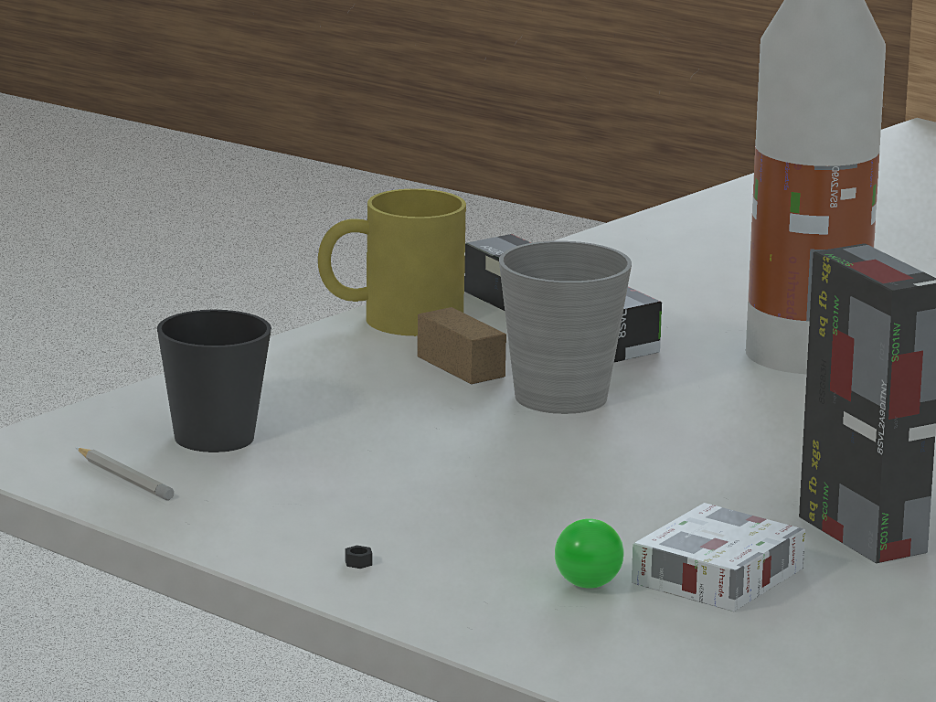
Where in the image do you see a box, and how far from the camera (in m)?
(870, 402), 2.433 m

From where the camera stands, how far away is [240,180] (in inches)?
242.27

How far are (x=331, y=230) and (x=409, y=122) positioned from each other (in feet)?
10.87

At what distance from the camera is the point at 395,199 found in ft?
9.44

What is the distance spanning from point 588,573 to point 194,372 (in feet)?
1.14

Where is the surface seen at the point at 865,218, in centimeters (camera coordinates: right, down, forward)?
(28.1, -9.4, 276.1)

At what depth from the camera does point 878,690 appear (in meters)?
2.27

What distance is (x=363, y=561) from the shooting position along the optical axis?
7.968ft

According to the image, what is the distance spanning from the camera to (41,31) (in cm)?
651.0

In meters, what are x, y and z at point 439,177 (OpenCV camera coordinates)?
(-0.045, -0.272, 6.138)

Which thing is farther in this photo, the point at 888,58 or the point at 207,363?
the point at 888,58

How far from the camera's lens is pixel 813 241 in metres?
2.75

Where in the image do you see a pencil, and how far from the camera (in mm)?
(127, 473), 2555 mm

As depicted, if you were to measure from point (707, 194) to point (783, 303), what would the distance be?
0.43 meters

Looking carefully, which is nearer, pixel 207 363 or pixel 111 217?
pixel 207 363

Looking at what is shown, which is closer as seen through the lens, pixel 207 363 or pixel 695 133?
pixel 207 363

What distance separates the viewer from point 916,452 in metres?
2.44

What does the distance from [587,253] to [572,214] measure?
3.29 metres

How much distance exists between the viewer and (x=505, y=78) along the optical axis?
19.742 feet
